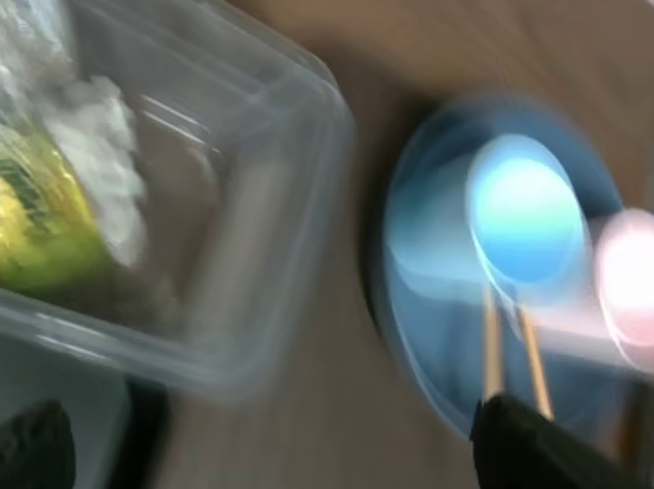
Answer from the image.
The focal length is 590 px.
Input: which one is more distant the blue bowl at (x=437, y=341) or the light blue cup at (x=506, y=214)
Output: The blue bowl
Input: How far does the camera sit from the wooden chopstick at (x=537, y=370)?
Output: 34.5 cm
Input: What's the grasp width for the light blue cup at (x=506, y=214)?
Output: 6.7 cm
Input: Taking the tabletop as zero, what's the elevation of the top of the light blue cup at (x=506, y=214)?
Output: 8.7 cm
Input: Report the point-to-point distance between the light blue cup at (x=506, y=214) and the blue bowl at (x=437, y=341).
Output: 9.7 cm
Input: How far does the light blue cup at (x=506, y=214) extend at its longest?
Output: 9.9 cm
